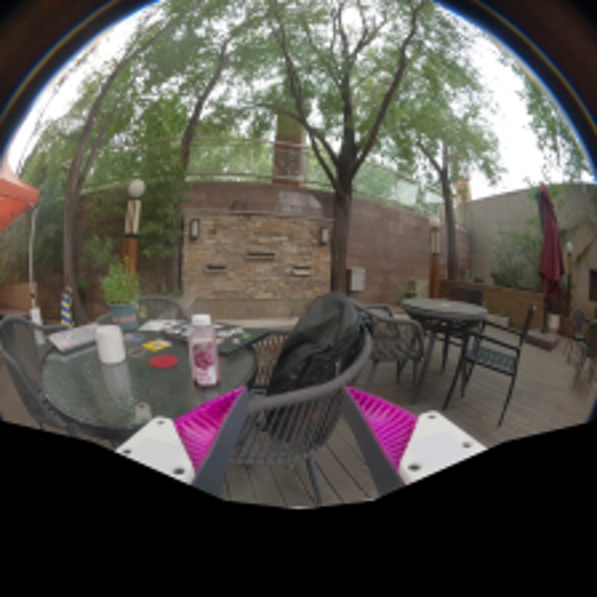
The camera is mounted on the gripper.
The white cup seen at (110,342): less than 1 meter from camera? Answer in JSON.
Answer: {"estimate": true}
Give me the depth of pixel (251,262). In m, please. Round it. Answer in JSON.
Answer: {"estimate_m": 3.6}
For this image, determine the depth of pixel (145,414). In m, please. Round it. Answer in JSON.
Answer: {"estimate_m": 0.3}
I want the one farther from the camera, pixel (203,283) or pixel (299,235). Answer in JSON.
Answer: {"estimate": "pixel (299,235)"}
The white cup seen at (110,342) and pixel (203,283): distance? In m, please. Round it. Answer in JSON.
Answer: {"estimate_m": 3.0}
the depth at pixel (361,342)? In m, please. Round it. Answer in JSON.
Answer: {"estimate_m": 0.6}
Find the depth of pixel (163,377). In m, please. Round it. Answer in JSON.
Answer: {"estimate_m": 0.5}
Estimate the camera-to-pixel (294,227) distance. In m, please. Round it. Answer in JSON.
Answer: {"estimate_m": 3.8}
